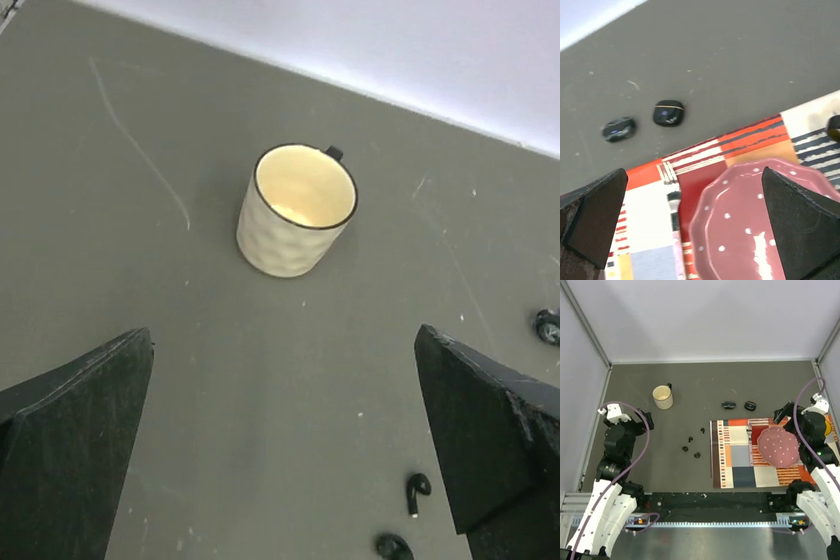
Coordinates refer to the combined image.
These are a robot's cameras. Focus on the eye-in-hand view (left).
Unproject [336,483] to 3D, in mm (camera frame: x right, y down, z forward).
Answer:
(43, 155, 344)

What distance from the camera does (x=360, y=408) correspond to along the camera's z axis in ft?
1.24

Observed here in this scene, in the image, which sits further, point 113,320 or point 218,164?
point 218,164

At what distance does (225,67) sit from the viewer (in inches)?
21.55

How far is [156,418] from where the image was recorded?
1.085 feet

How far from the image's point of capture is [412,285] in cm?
46.1

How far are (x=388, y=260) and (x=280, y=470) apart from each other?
0.24 metres

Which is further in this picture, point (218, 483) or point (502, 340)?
point (502, 340)

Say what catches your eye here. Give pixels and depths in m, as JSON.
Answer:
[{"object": "cream mug", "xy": [296, 210], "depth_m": 0.426}]

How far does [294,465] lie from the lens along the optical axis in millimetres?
342

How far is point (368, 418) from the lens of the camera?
37.7 centimetres

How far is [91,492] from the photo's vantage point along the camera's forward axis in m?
0.10

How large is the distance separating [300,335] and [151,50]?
1.244 feet

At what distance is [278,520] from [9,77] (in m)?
0.48

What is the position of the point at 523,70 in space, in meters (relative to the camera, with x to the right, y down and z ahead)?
(0.311, -0.267, 0.577)

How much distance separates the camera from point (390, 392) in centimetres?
39.5

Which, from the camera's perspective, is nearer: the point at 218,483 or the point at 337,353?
the point at 218,483

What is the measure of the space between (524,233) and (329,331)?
310 mm
